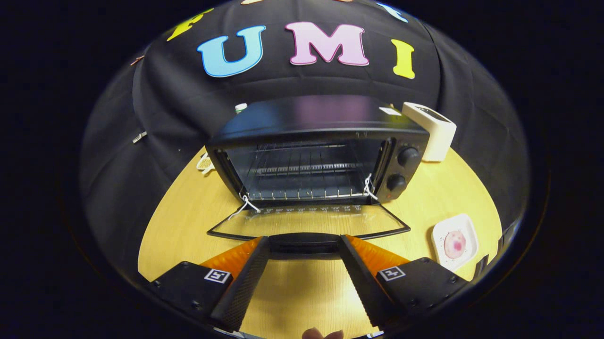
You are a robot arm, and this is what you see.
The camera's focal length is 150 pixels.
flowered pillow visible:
no
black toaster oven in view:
yes
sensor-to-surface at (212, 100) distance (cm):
53.9
